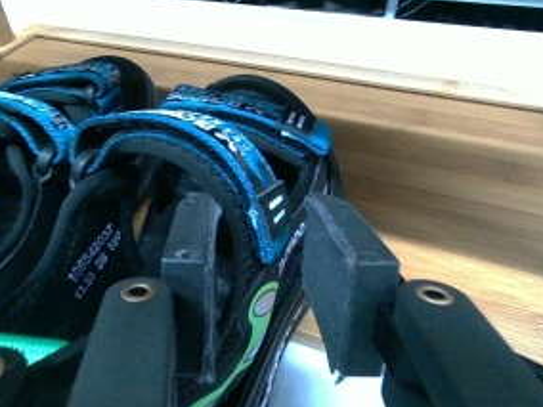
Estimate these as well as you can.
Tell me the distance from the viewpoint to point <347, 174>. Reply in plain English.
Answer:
It's roughly 9.5 inches from the lens.
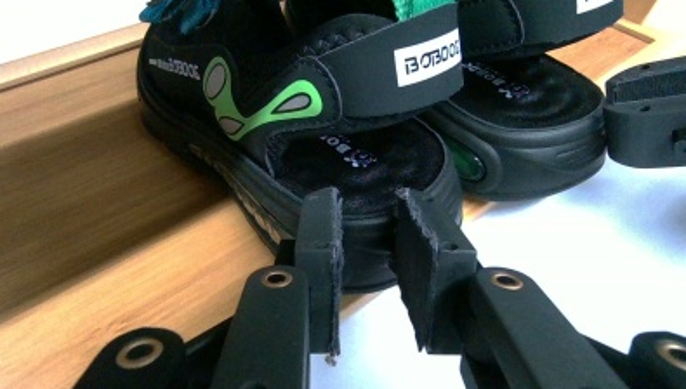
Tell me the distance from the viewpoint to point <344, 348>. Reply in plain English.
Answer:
It's roughly 5.1 inches from the lens.
